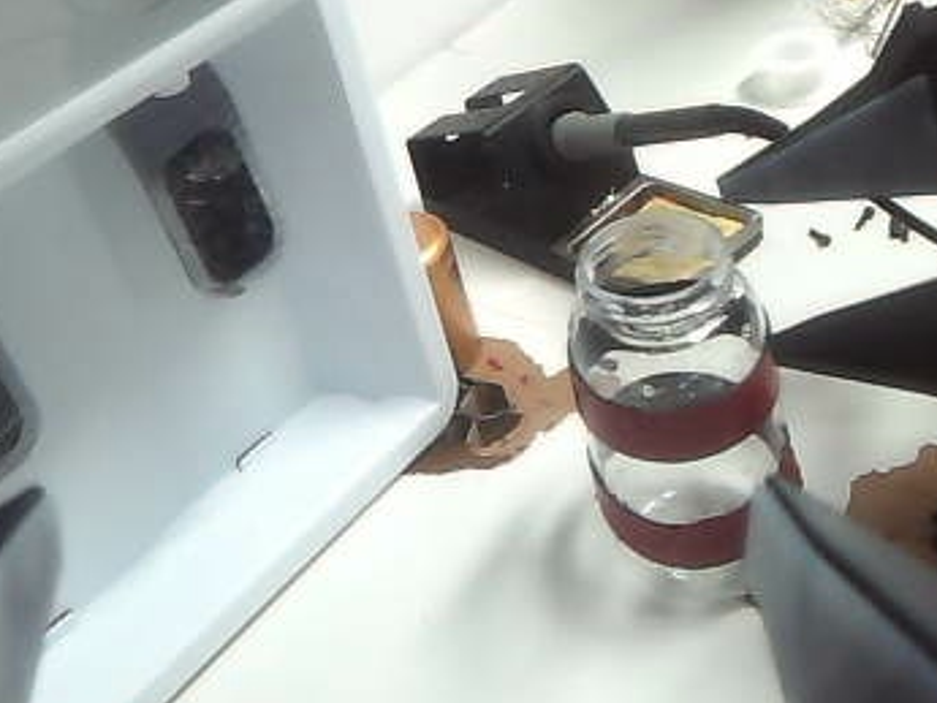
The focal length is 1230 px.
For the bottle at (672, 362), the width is 0.06m.
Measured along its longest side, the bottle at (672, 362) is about 0.13m.
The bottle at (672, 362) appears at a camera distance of 0.36m.
